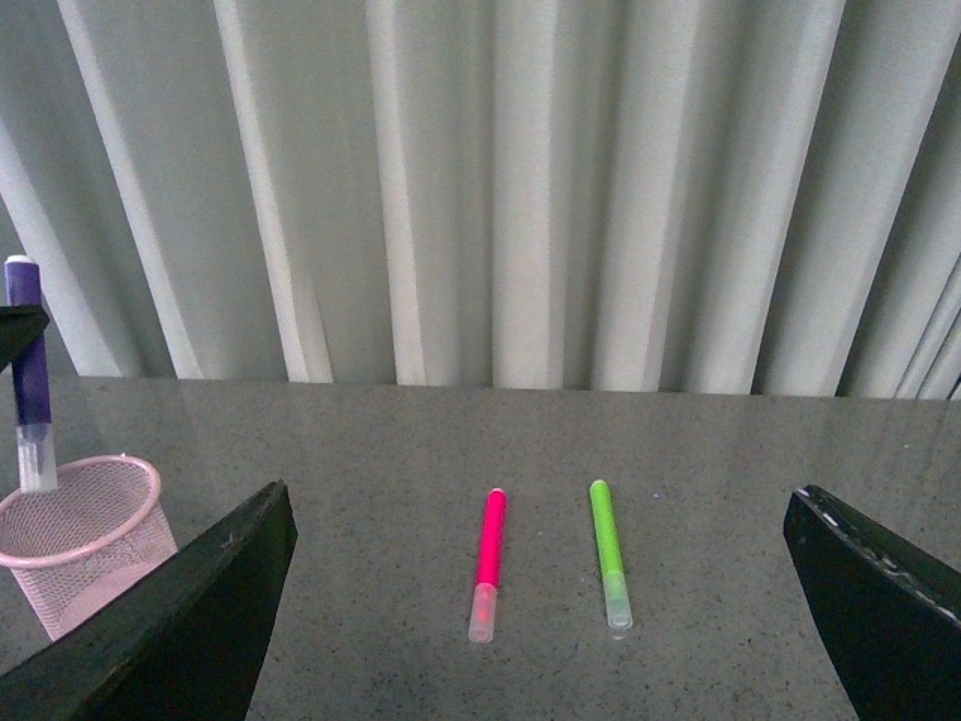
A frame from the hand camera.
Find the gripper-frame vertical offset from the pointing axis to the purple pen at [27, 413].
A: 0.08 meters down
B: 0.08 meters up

A

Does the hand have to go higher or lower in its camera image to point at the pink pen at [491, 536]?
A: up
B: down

B

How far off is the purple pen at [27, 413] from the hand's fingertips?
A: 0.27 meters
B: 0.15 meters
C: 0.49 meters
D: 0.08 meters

A

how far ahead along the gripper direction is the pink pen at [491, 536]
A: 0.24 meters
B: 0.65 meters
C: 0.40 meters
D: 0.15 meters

A

